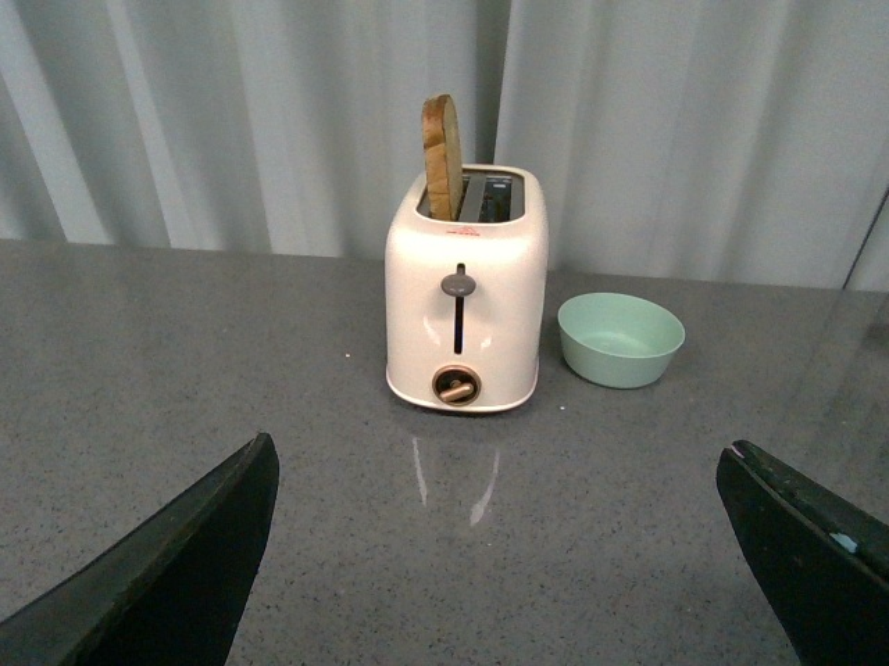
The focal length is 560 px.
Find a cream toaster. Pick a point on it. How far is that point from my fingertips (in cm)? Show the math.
Where the fingertips would meet: pixel (492, 457), depth ≈ 10.2 cm
Cream toaster: pixel (467, 276), depth ≈ 38.6 cm
Ahead = object depth − fingertip depth = 38.6 − 10.2 = 28.4 cm
Right of the fingertips ≈ 0.7 cm
Down from the fingertips ≈ -6.6 cm
Straight-line distance = √(ahead² + right² + down²) = √(28.4² + 0.7² + (-6.6)²) = 29.2 cm
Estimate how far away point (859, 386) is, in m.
0.529
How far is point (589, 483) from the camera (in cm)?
41.5
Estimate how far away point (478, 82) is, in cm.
62.6
